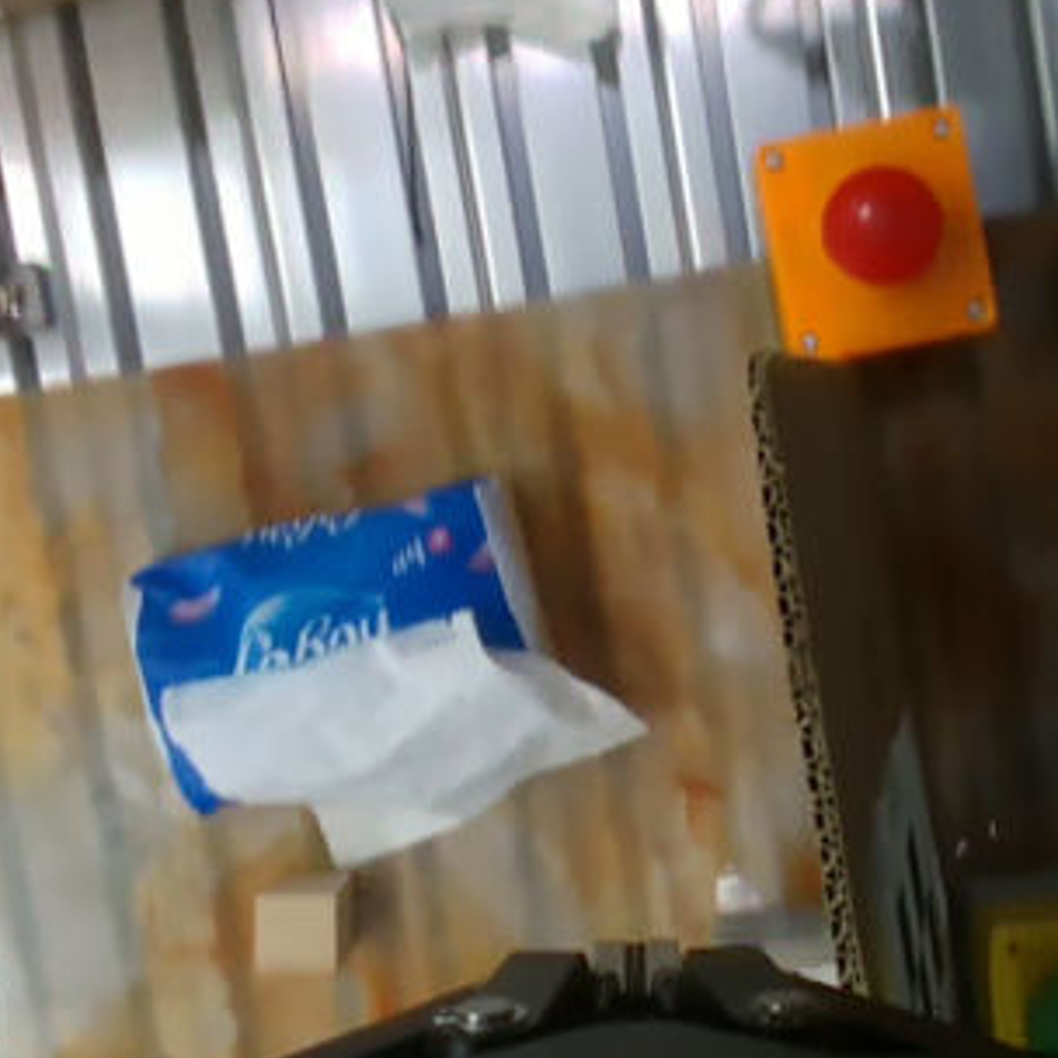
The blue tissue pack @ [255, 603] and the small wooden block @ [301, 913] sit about 12.0 centimetres from each other.
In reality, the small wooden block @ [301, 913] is 3.5 centimetres wide.
